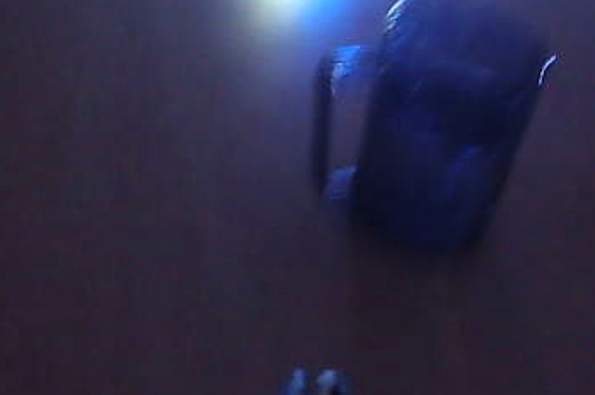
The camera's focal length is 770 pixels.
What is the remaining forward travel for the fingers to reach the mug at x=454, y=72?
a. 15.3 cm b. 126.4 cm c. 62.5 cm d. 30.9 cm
a

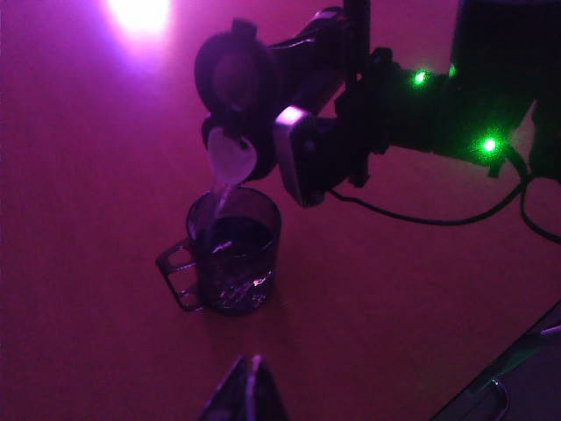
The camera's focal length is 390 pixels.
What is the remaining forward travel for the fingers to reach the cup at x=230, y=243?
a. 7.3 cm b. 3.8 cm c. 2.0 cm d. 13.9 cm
d

